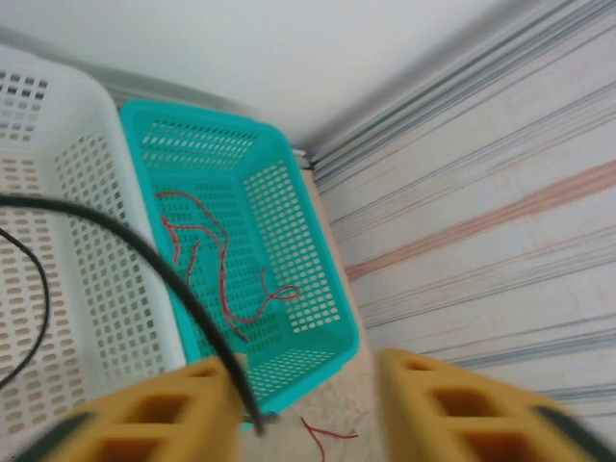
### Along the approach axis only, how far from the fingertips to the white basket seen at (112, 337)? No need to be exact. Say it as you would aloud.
twenty centimetres

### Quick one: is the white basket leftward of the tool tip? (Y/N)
Y

